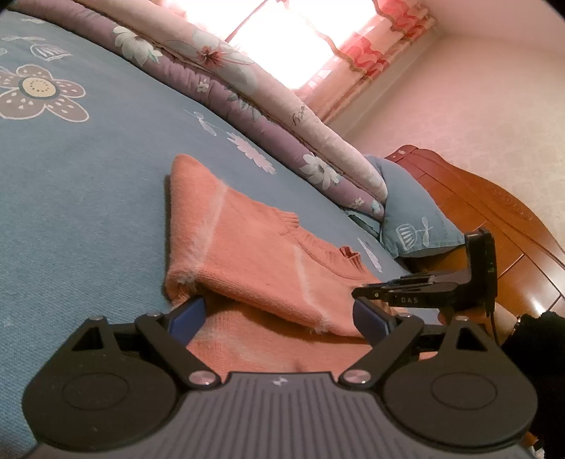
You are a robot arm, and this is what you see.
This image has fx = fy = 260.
[request] am i right that the point at 272,81 is further from camera than the point at 291,359
Answer yes or no.
[reply] Yes.
[request] Which is the more distant of the point at 459,309 and the point at 106,149?
[reply] It would be the point at 459,309.
[request] What is the distance between the camera and the point at 329,37?
[reply] It's roughly 175.4 centimeters from the lens.
